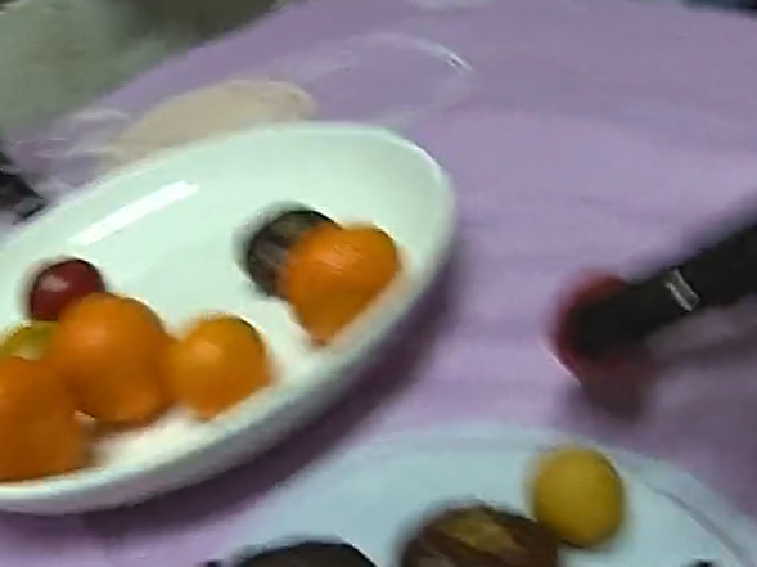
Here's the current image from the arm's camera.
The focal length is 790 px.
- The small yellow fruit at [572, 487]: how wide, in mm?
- 24 mm
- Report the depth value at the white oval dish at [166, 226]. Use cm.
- 38.3 cm
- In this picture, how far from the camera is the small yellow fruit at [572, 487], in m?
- 0.195 m
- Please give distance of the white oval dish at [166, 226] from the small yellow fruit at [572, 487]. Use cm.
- 27.8 cm
